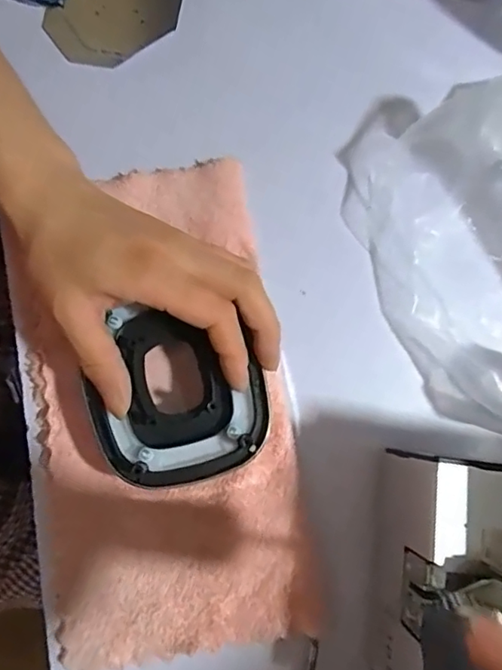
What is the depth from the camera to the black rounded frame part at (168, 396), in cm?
31.1
